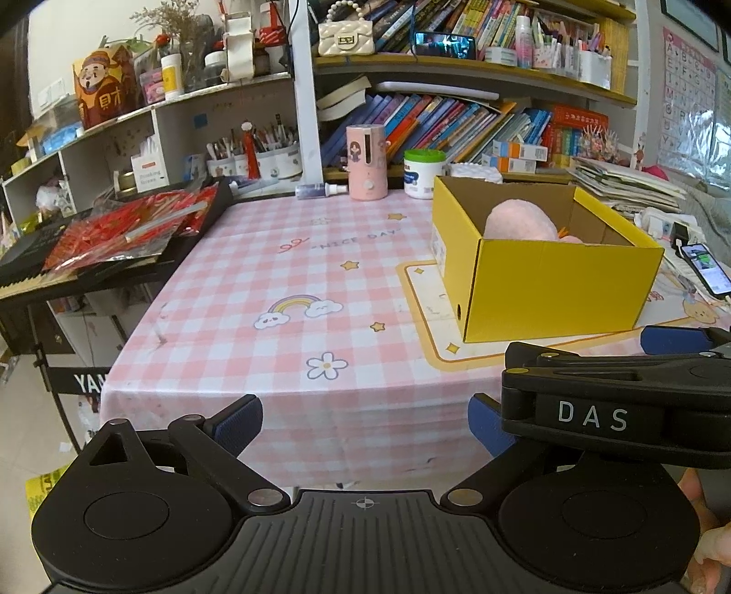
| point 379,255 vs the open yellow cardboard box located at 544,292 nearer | the open yellow cardboard box located at 544,292 |
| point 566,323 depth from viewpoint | 33 centimeters |
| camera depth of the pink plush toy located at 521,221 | 35 centimeters |
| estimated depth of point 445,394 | 32 centimeters |
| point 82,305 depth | 97 centimeters |
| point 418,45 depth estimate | 62 centimeters |
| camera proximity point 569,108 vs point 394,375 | point 394,375 |
